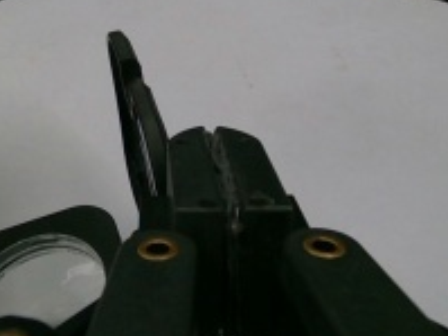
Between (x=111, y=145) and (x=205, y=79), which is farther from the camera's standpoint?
(x=205, y=79)

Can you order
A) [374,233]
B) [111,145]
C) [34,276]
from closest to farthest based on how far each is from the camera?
[34,276]
[374,233]
[111,145]

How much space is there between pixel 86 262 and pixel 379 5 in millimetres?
356

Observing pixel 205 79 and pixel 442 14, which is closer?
pixel 205 79

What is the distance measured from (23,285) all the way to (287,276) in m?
0.156

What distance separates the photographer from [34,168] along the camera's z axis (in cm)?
33.6

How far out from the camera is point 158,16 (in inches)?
18.01

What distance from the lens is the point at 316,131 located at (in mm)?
337

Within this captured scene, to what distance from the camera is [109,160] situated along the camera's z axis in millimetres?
335

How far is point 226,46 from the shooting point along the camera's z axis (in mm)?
415

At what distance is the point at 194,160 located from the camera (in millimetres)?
97

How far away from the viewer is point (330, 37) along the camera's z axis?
409 millimetres

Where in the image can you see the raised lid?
[133, 118]

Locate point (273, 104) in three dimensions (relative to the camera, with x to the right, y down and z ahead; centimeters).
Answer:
(3.5, -4.6, 35.9)

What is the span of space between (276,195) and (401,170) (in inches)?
9.67

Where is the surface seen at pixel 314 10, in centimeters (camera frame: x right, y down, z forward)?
(8.0, -14.1, 44.0)

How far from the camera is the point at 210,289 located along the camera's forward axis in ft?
0.266

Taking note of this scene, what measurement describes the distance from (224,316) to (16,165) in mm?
297
